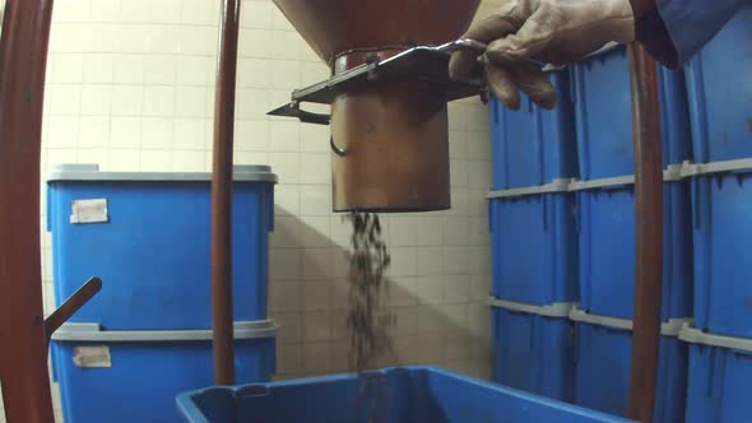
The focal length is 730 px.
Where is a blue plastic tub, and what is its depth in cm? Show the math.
Position in the image: (157, 246)
Endpoints: (52, 238), (267, 251)
Size in the image = √((267 - 52)² + (251 - 238)²) = 215 px
Physical size ≈ 54.5 cm
Distance = focal length · physical size / size in the image = 730 · 54.5 / 215 = 185.0 cm
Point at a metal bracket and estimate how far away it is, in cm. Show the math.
Position in the image: (388, 70)
Endpoints: (268, 114), (484, 50)
Size in the image = √((484 - 268)² + (114 - 50)²) = 225 px
Physical size ≈ 38.0 cm
Distance = focal length · physical size / size in the image = 730 · 38.0 / 225 = 123.3 cm
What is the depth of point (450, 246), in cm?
254.8
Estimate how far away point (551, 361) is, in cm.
223.0
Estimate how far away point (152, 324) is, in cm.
184.7
